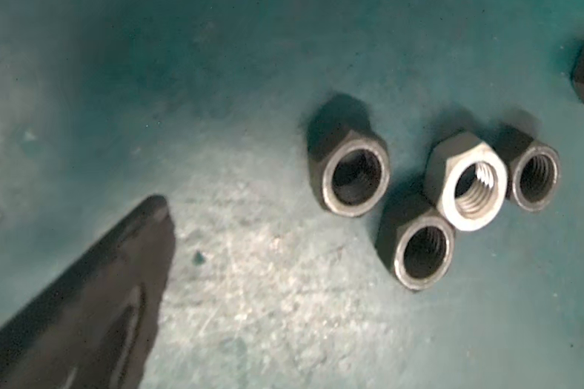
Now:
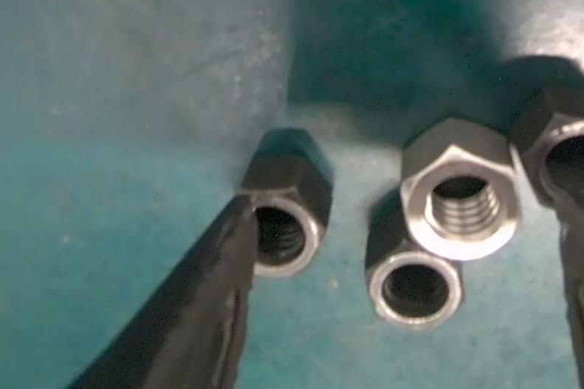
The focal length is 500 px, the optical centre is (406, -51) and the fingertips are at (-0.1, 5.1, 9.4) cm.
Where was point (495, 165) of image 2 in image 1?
[501, 163]
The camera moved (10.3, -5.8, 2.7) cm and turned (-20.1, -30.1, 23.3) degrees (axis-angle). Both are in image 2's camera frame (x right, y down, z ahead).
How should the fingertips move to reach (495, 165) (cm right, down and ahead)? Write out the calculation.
Same point in image 1: (501, 163)
Lens distortion: small
Corrected for the turn = (501, 163) rotated by (20.1, 30.1, -23.3) degrees = (879, -117)
Shift in x = 879 - 495 = 384 px
Pixels from centre = 879 - 406 = 473 px
Depth = (focal length × move right - pixels from centre × move ahead) / shift = (500 × 10.3 - 473 × 2.7) / 384 = (5150 - 1277.1) / 384 = 3872.9 / 384 = 10.1 cm
Right of the camera ≈ 1.8 cm
Down from the camera ≈ 4.1 cm
Offset = (right, down, depth) - fingertips = (1.8, 4.1, 10.1) - (-0.1, 5.1, 9.4) = (1.9, -1.0, 0.7) cm
Is that point where the fingertips would close? maybe
